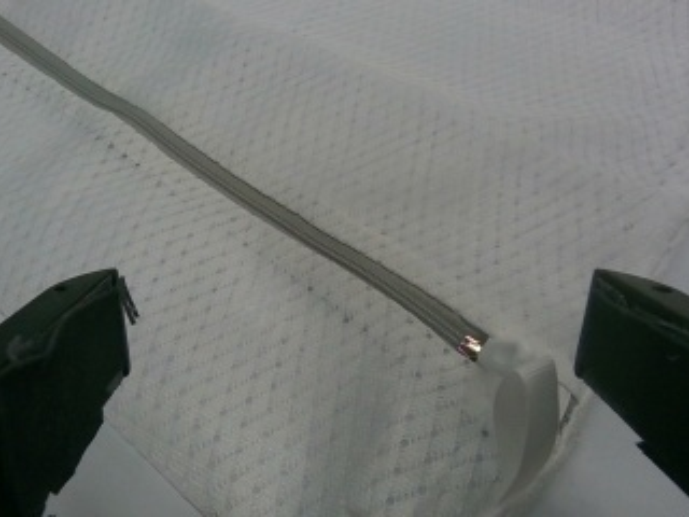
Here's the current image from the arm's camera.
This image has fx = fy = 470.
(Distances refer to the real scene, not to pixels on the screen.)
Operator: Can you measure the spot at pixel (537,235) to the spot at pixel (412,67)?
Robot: 0.107 metres
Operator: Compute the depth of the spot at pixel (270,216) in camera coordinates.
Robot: 0.182 metres
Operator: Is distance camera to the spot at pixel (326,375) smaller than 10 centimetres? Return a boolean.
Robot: false
